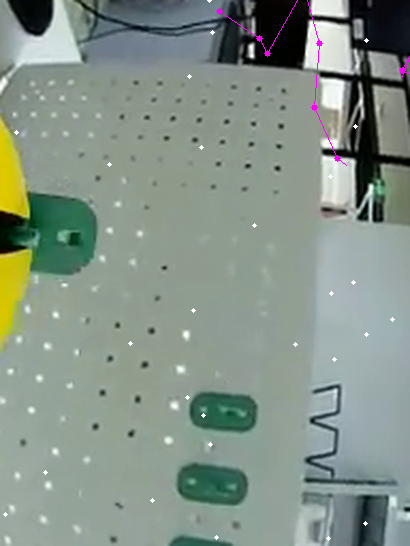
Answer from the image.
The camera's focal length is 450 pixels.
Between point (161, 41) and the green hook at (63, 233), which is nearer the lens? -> the green hook at (63, 233)
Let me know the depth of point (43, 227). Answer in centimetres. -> 13.4 cm
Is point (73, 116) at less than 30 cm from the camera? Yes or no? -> no
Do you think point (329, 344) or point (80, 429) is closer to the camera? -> point (80, 429)
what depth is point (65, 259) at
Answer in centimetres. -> 14.1 cm
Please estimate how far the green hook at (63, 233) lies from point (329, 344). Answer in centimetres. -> 274.2 cm
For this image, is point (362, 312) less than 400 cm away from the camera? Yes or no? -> yes
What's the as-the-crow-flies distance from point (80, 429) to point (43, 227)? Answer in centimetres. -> 20.8 cm
